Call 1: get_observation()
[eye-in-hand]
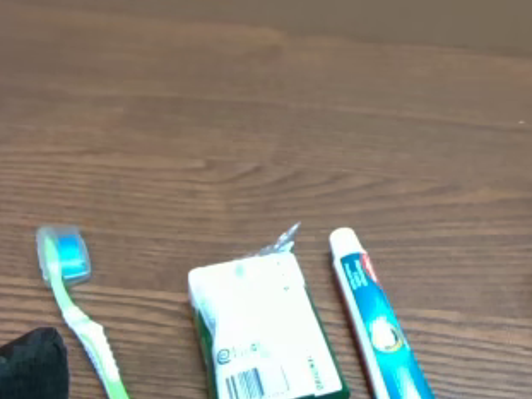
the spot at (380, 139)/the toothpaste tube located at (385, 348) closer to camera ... The toothpaste tube located at (385, 348).
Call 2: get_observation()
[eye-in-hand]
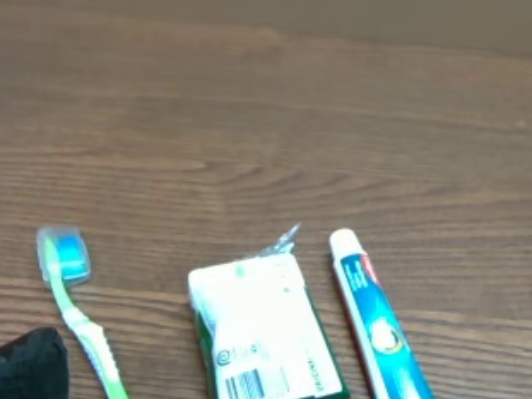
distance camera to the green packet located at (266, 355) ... 250 millimetres.
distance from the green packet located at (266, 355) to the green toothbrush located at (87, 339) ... 90 millimetres.
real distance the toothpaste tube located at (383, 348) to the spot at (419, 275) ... 73 millimetres.
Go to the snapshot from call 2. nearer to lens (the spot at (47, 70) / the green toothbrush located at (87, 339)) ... The green toothbrush located at (87, 339).
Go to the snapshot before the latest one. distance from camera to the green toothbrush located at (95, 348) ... 280 millimetres.
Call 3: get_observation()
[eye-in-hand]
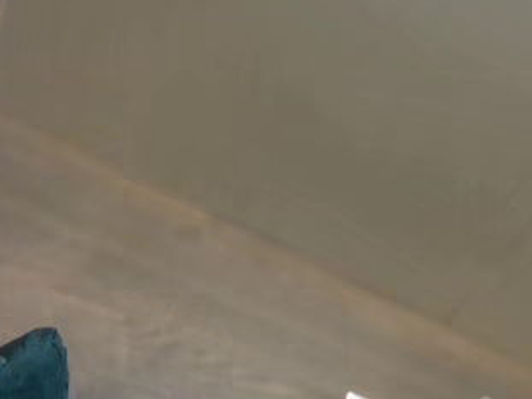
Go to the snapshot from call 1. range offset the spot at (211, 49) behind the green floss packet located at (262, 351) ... 298 millimetres.
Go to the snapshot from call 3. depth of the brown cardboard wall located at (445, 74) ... 700 millimetres.
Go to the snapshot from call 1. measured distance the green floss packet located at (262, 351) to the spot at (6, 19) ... 482 millimetres.
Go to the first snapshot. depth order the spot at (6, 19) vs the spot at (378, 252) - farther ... The spot at (6, 19).
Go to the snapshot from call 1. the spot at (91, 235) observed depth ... 347 millimetres.
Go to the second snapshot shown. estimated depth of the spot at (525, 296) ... 312 millimetres.
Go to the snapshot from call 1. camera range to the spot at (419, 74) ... 525 millimetres.
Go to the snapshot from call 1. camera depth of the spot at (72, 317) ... 295 millimetres.
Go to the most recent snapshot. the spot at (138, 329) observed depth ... 673 millimetres.
